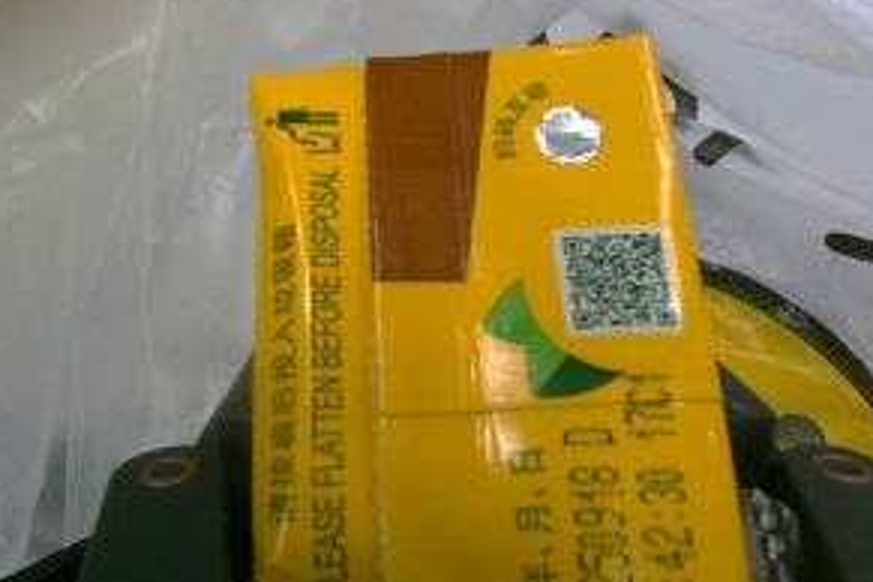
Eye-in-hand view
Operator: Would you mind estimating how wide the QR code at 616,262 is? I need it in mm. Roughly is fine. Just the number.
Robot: 12
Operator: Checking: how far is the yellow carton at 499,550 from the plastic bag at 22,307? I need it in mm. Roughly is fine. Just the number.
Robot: 97
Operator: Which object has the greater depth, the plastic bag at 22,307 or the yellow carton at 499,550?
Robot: plastic bag
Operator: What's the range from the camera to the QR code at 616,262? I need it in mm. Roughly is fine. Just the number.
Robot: 71
